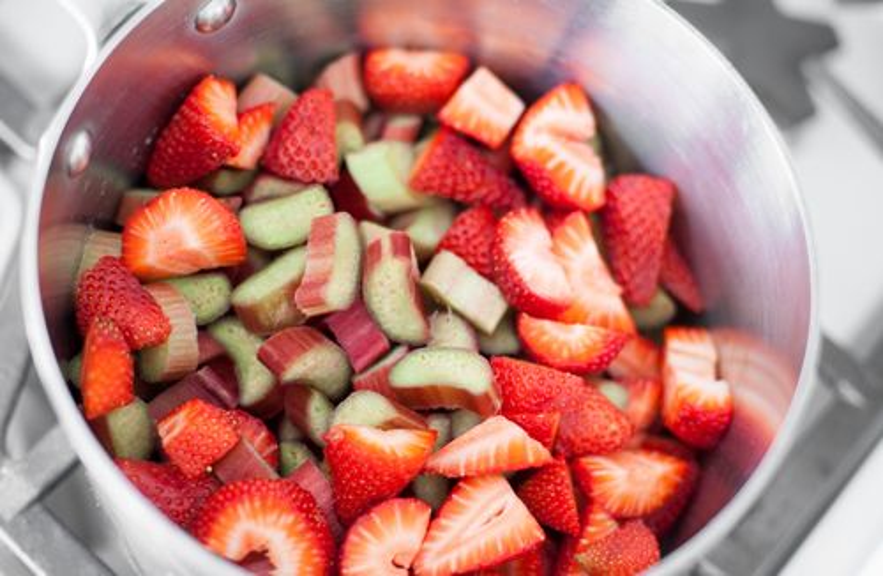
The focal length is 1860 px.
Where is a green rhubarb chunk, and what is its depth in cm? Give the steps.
Location: (285, 218)
Edges: (246, 234), (331, 200)
Span in the image = √((331 - 246)² + (234 - 200)²) = 92 px
Actual span ≈ 2.2 cm
Distance from the camera = focal length × actual span / span in the image = 1860 × 2.2 / 92 = 44.5 cm
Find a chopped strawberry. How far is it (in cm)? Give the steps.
Location: (636, 232)
Edges: (634, 304), (640, 175)
Span in the image = √((640 - 634)² + (304 - 175)²) = 129 px
Actual span ≈ 3.2 cm
Distance from the camera = focal length × actual span / span in the image = 1860 × 3.2 / 129 = 46.1 cm
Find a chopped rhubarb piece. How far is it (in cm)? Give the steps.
Location: (394, 290)
Edges: (382, 237), (407, 343)
Span in the image = √((407 - 382)² + (343 - 237)²) = 109 px
Actual span ≈ 2.5 cm
Distance from the camera = focal length × actual span / span in the image = 1860 × 2.5 / 109 = 42.7 cm
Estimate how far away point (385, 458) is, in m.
0.41
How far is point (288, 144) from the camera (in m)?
0.45
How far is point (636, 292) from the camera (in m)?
0.46
